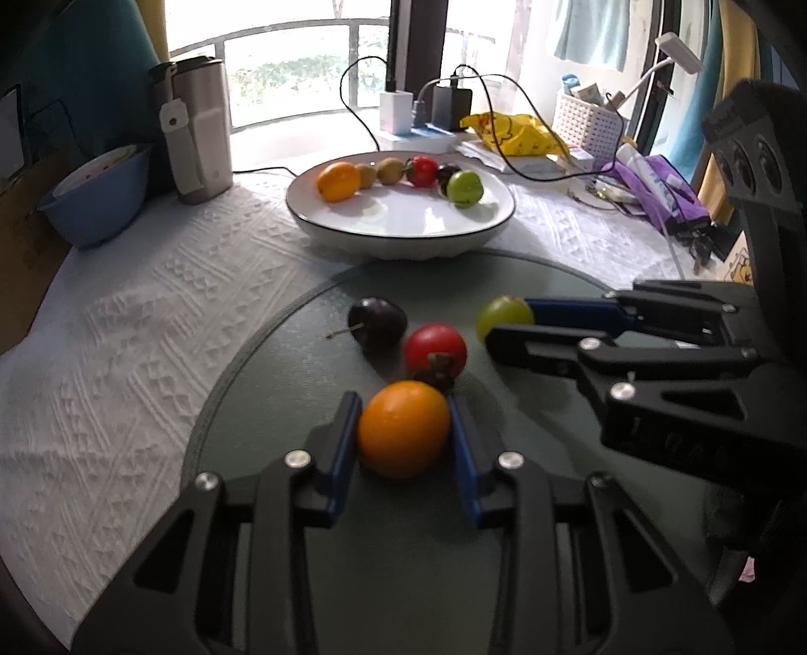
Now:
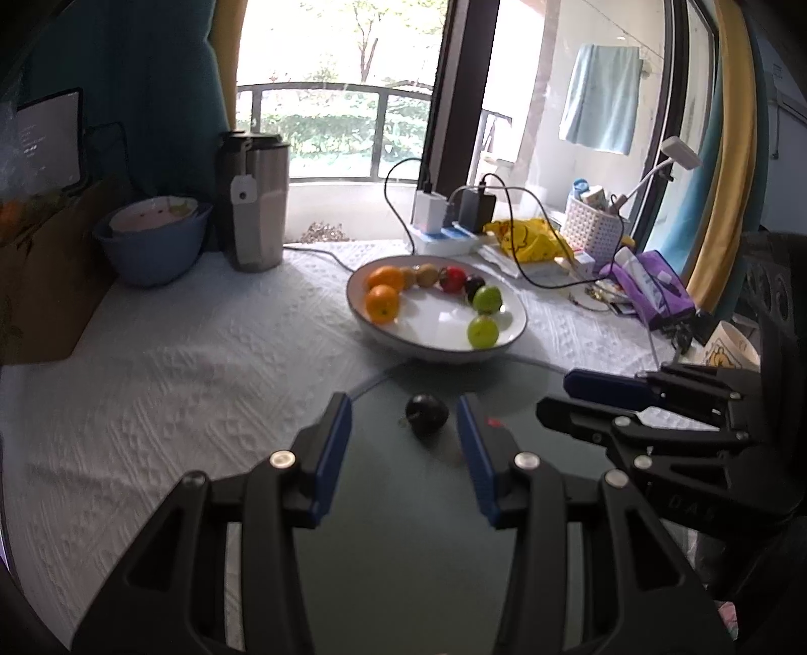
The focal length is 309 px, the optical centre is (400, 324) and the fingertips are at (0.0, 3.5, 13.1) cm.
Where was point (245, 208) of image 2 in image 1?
[177, 134]
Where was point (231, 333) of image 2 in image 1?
[167, 267]
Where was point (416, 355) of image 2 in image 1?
[370, 253]
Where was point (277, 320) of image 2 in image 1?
[216, 243]
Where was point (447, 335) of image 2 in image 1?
[414, 230]
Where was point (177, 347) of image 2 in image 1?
[113, 295]
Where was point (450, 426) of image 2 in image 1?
[408, 337]
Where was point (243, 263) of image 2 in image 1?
[185, 193]
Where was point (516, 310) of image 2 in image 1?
[501, 199]
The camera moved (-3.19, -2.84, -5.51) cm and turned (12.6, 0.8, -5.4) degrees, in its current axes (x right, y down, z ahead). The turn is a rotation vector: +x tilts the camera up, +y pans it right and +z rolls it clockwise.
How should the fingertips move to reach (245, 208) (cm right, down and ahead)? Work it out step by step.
In image 1: (177, 134)
Lens distortion: too large to triangulate
Depth ≈ 27.6 cm
Right of the camera ≈ -16.1 cm
Down from the camera ≈ -12.0 cm
From the fingertips = (right, down, depth) - fingertips = (-16.1, -12.0, 27.6) - (0.0, 3.5, 13.1) = (-16.1, -15.5, 14.5) cm
Between the fingers? no
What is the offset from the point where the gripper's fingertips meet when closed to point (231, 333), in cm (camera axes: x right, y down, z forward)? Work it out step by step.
In image 1: (167, 267)
Lens distortion: too large to triangulate
Depth ≈ 25.0 cm
Right of the camera ≈ -15.3 cm
Down from the camera ≈ 0.8 cm
From the fingertips = (right, down, depth) - fingertips = (-15.3, 0.8, 25.0) - (0.0, 3.5, 13.1) = (-15.3, -2.7, 11.9) cm
Between the fingers? no
